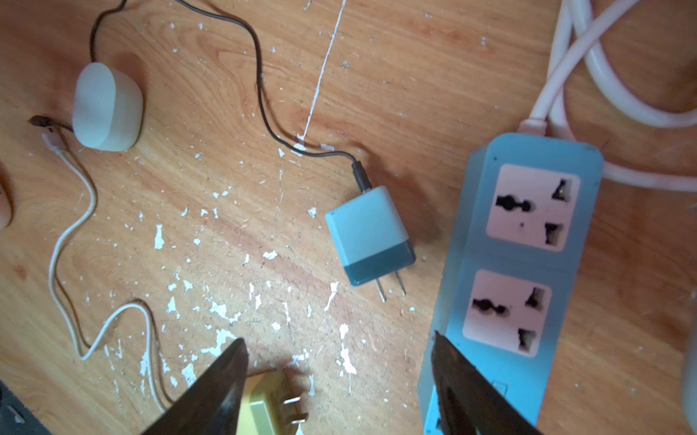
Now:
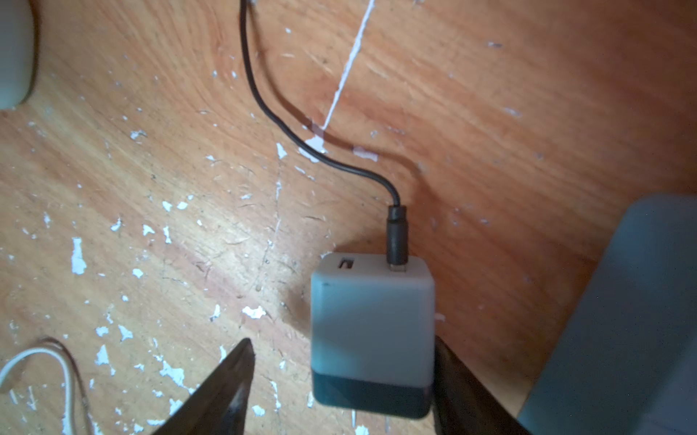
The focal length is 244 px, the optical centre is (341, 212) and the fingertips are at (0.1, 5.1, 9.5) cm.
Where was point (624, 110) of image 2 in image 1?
[455, 105]
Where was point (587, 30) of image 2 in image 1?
[429, 70]
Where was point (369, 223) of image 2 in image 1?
[333, 186]
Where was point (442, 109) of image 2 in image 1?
[365, 118]
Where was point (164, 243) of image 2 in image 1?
[214, 218]
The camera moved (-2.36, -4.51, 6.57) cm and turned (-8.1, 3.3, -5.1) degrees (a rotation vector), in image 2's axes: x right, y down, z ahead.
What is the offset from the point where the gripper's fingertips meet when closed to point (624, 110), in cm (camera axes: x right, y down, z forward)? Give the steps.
Same point in image 1: (455, 105)
Lens distortion: small
With the camera's turn undone = (455, 105) rotated by (8.1, -3.3, 5.1) degrees = (457, 75)
Shift in x = 457 - 624 = -167 px
Pixels from centre = 457 - 341 = 116 px
Depth = (focal length * move right - pixels from centre * move ahead) / shift = (244 * (-2.36) - 116 * 6.57) / (-167) = (-575.84 - 762.12) / (-167) = -1337.96 / (-167) = 8.0 cm
Right of the camera: about 9.4 cm
Down from the camera: about -3.1 cm
From the fingertips = (right, down, depth) - fingertips = (9.4, -3.1, 8.0) - (0.1, 5.1, 9.5) = (9.3, -8.2, -1.5) cm
Would the fingertips close on that exact spot? no
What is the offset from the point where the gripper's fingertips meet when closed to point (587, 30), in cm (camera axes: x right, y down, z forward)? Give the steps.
Same point in image 1: (429, 70)
Lens distortion: small
With the camera's turn undone = (429, 70) rotated by (8.1, -3.3, 5.1) degrees = (436, 32)
Shift in x = 436 - 587 = -151 px
Pixels from centre = 436 - 341 = 95 px
Depth = (focal length * move right - pixels from centre * move ahead) / shift = (244 * (-2.36) - 95 * 6.57) / (-151) = (-575.84 - 624.15) / (-151) = -1199.99 / (-151) = 7.9 cm
Right of the camera: about 8.0 cm
Down from the camera: about -5.5 cm
From the fingertips = (right, down, depth) - fingertips = (8.0, -5.5, 7.9) - (0.1, 5.1, 9.5) = (7.9, -10.6, -1.6) cm
Would the fingertips close on that exact spot? no
